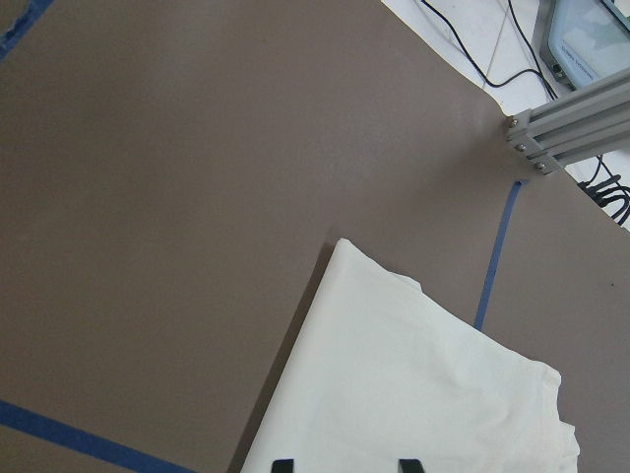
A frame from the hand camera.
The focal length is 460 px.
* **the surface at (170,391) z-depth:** 26.9 centimetres
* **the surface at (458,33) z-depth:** 62.1 centimetres
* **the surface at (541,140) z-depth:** 44.5 centimetres
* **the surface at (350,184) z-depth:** 36.1 centimetres
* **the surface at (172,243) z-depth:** 28.4 centimetres
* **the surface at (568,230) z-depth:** 50.1 centimetres
